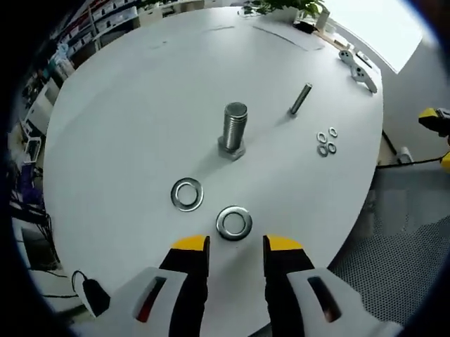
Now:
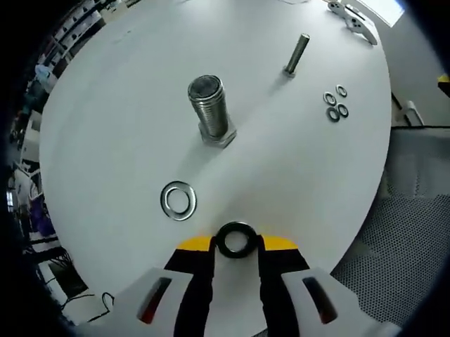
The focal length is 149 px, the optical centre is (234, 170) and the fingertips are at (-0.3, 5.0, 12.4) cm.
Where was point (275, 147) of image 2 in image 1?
[274, 167]
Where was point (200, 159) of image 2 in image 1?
[212, 165]
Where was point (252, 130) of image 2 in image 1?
[257, 151]
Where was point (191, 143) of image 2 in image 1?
[207, 151]
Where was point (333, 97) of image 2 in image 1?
[325, 137]
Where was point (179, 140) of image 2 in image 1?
[198, 147]
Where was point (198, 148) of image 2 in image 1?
[213, 156]
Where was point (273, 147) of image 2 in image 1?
[271, 167]
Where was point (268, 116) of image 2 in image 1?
[271, 144]
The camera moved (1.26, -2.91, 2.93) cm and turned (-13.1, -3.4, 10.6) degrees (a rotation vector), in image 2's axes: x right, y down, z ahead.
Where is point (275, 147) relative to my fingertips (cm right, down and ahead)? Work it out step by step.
In image 1: (274, 167)
Lens distortion: small
Without the rotation = (274, 167) rotated by (13.1, 3.4, -10.6) degrees = (281, 123)
Parallax in y = 123 - 147 = -24 px
Pixels from centre = 123 - 170 = -47 px
Depth = (focal length * move down - pixels from centre * move ahead) / parallax = (149 * (-2.91) - (-47) * 2.93) / (-24) = (-433.59 - (-137.71)) / (-24) = -295.88 / (-24) = 12.3 cm
Right of the camera ≈ 3.6 cm
Down from the camera ≈ -2.0 cm
From the fingertips = (right, down, depth) - fingertips = (3.6, -2.0, 12.3) - (-0.3, 5.0, 12.4) = (3.9, -7.0, -0.1) cm
Between the fingers? no
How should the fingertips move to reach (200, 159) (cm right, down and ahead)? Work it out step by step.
In image 1: (212, 165)
Lens distortion: small
Without the rotation = (212, 165) rotated by (13.1, 3.4, -10.6) degrees = (217, 134)
Parallax in y = 134 - 159 = -25 px
Pixels from centre = 134 - 170 = -36 px
Depth = (focal length * move down - pixels from centre * move ahead) / parallax = (149 * (-2.91) - (-36) * 2.93) / (-25) = (-433.59 - (-105.48)) / (-25) = -328.11 / (-25) = 13.1 cm
Right of the camera = (x - centre x) * depth / focal length = (200 - 234) * 13.1 / 149 = -3.0 cm
Down from the camera = (y - centre y) * depth / focal length = (159 - 170) * 13.1 / 149 = -1.0 cm
From the fingertips = (right, down, depth) - fingertips = (-3.0, -1.0, 13.1) - (-0.3, 5.0, 12.4) = (-2.7, -6.0, 0.7) cm
Between the fingers? no
